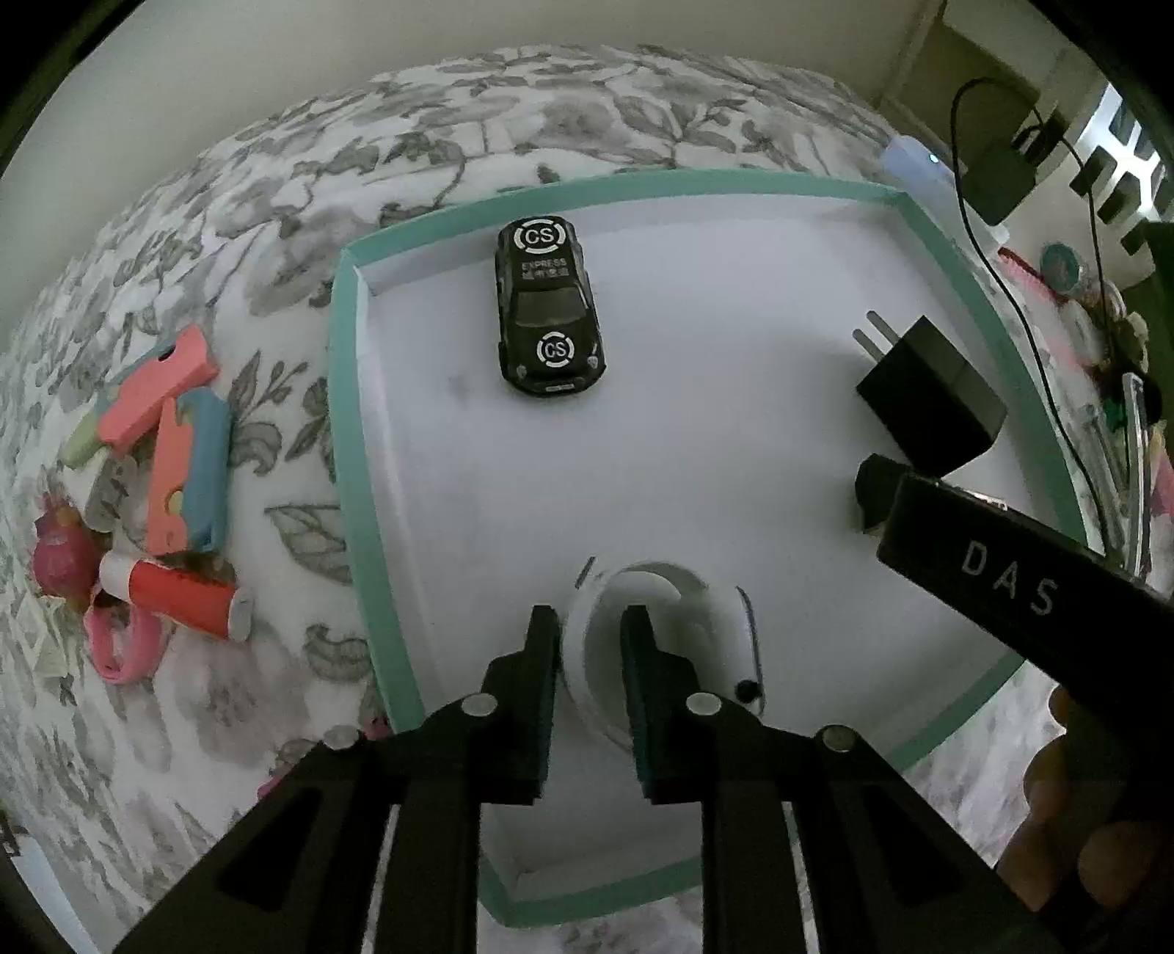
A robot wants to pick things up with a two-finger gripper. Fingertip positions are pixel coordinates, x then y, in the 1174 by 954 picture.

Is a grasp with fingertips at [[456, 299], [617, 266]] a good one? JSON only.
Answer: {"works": true}

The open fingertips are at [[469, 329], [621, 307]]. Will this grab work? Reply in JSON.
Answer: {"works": true}

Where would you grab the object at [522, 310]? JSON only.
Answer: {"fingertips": [[470, 327], [620, 308]]}

